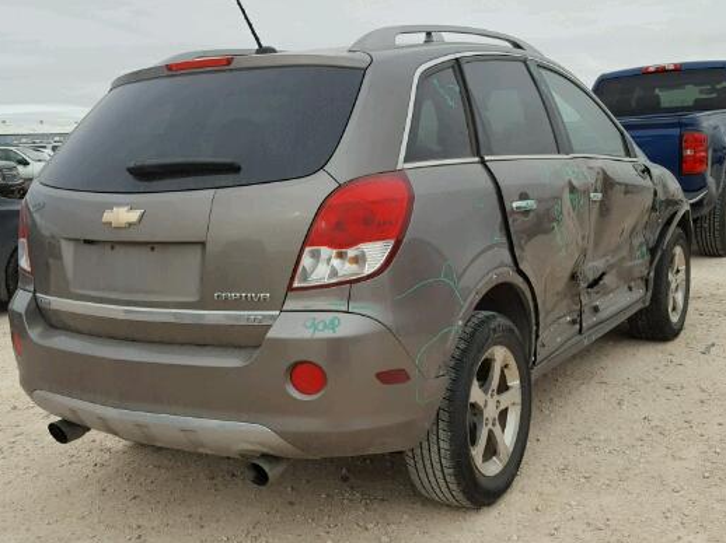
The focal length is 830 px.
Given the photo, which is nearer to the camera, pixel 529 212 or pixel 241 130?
pixel 241 130

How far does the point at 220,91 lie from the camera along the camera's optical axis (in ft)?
9.35

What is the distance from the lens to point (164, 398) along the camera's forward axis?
103 inches

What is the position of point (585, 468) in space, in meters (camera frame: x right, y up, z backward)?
(0.91, -0.81, -3.43)

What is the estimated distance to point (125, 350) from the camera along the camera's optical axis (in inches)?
106

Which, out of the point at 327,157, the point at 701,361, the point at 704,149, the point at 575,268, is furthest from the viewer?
the point at 704,149

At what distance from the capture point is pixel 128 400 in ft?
8.82

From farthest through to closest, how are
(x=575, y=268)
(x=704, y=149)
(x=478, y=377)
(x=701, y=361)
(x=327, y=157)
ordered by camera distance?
(x=704, y=149)
(x=701, y=361)
(x=575, y=268)
(x=478, y=377)
(x=327, y=157)

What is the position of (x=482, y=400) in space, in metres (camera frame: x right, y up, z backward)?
(0.43, -0.47, -3.02)

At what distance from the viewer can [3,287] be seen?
678cm

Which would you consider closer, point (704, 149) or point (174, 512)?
point (174, 512)

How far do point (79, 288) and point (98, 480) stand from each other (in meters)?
1.09

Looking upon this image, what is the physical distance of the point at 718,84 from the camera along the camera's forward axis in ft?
29.0

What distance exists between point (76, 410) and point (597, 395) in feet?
8.73

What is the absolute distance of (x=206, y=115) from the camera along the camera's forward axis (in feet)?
9.17

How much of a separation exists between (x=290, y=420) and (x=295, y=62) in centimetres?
121

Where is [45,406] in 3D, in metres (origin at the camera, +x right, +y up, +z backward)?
(-1.13, -0.48, -2.95)

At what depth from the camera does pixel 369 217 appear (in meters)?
2.49

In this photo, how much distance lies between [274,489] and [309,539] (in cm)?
44

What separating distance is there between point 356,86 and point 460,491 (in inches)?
56.5

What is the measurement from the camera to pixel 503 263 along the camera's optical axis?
3017 mm

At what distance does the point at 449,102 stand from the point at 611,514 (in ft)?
5.29
